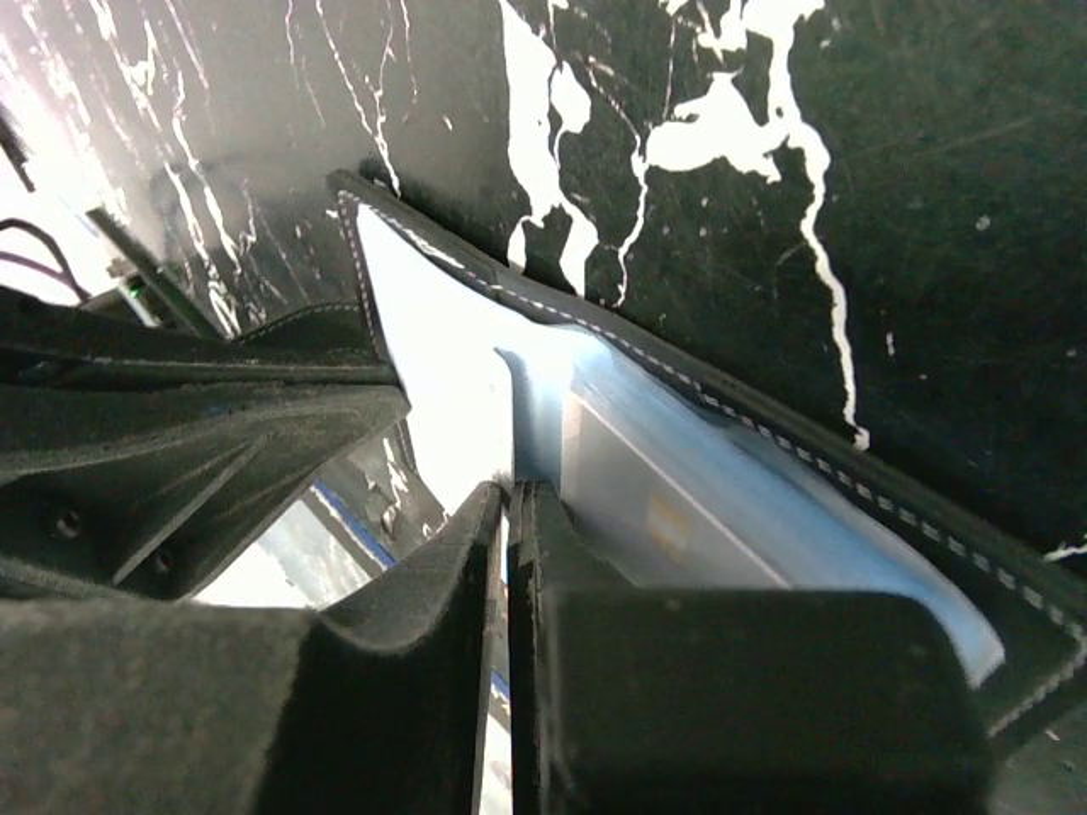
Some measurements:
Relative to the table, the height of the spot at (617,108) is zero centimetres.
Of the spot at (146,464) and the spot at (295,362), the spot at (146,464) is higher.
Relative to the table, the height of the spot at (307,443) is three centimetres.
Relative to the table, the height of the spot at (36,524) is nine centimetres.
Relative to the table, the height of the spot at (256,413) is four centimetres.
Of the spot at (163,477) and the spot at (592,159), the spot at (163,477) is higher.
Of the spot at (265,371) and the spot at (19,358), the spot at (265,371) is lower.
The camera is seven centimetres above the table.
